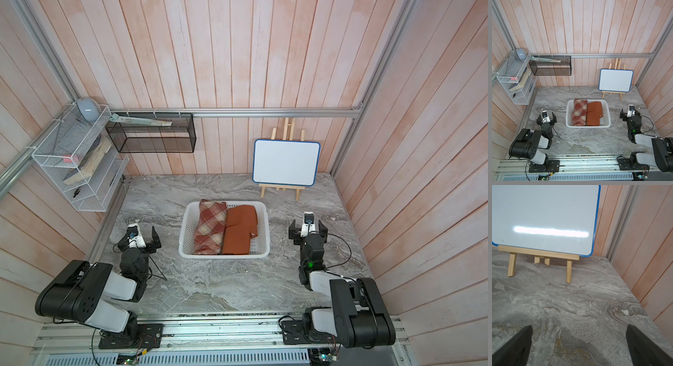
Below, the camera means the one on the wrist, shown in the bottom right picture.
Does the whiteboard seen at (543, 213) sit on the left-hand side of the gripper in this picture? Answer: Yes.
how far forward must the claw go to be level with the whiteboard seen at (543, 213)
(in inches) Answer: 10.3 inches.
